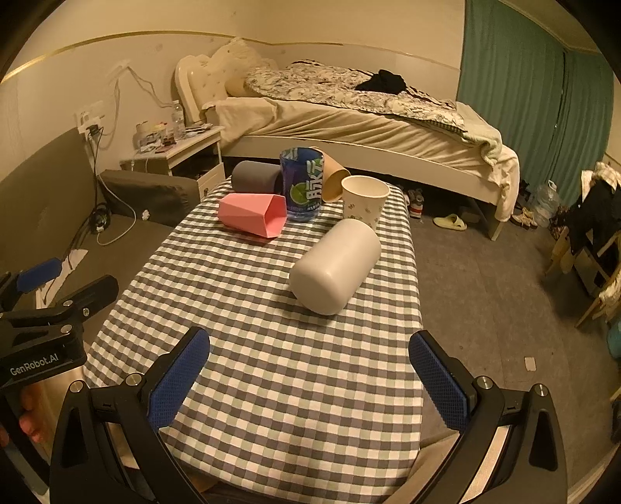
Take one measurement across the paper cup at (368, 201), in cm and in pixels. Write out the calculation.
Real size ≈ 6.0 cm
Opposite edges: (343, 191), (382, 207)
Apparent size = sqrt((382 - 343)^2 + (207 - 191)^2) = 42 px
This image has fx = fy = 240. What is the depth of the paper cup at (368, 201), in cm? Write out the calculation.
Depth = focal length * real size / apparent size = 240 * 6.0 / 42 = 34.3 cm
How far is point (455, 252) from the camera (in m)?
1.164
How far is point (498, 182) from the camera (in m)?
1.008
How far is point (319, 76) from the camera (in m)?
1.413
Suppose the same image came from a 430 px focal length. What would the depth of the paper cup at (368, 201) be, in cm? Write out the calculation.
Depth = focal length * real size / apparent size = 430 * 6.0 / 42 = 61.4 cm
